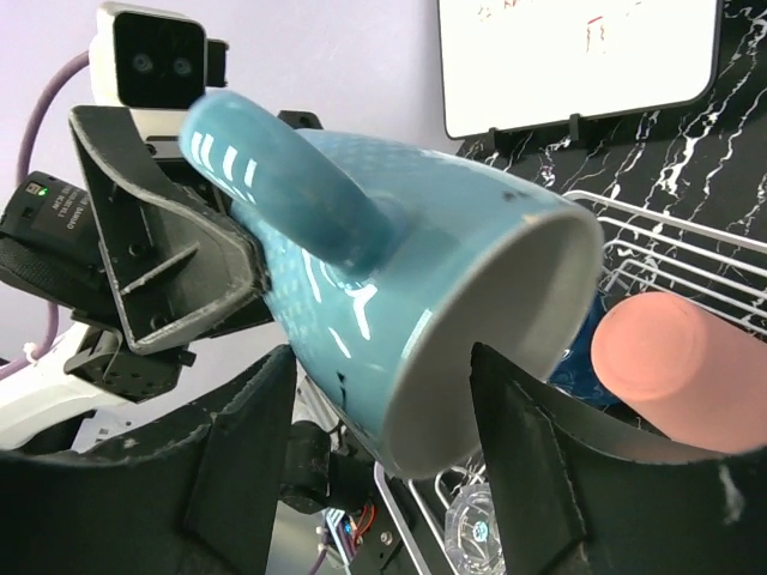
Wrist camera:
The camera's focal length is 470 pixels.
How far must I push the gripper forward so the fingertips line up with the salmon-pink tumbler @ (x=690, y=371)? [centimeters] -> 3.1cm
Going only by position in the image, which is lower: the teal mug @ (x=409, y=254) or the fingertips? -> the fingertips
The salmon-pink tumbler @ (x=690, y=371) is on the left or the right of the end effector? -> right
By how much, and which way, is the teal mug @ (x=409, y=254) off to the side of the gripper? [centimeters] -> right: 0.6cm
